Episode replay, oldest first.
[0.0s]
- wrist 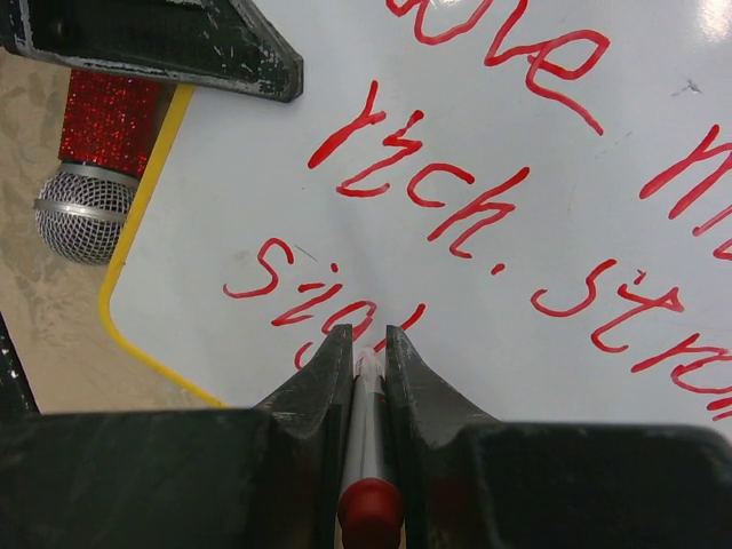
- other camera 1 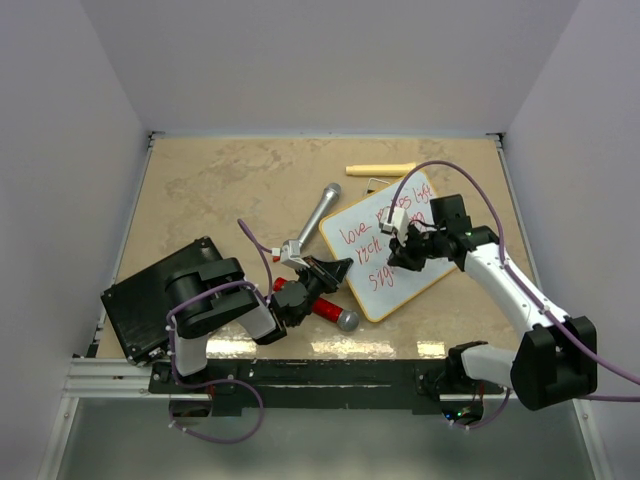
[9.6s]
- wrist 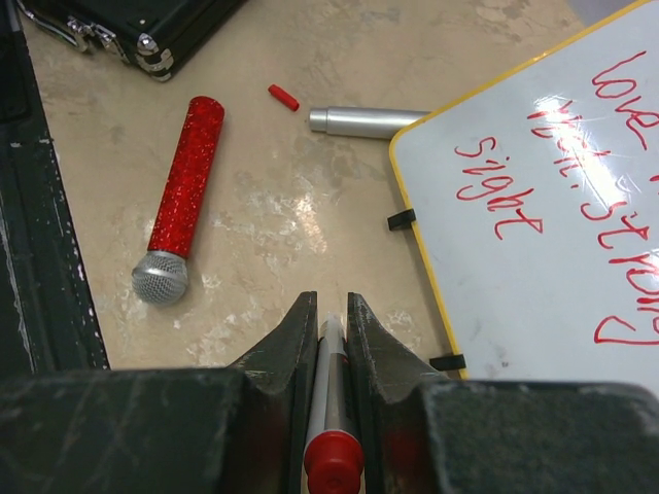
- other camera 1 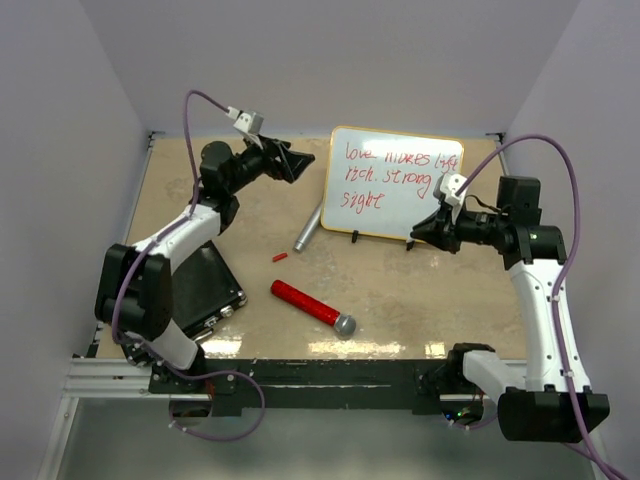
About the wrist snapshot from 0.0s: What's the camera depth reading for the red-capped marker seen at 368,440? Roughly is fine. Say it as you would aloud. ninety-one millimetres
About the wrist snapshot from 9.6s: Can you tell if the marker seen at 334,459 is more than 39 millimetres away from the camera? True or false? true
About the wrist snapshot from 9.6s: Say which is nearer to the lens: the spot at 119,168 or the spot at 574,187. the spot at 574,187
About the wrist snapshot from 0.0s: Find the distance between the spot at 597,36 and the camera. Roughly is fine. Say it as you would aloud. one hundred thirty-three millimetres
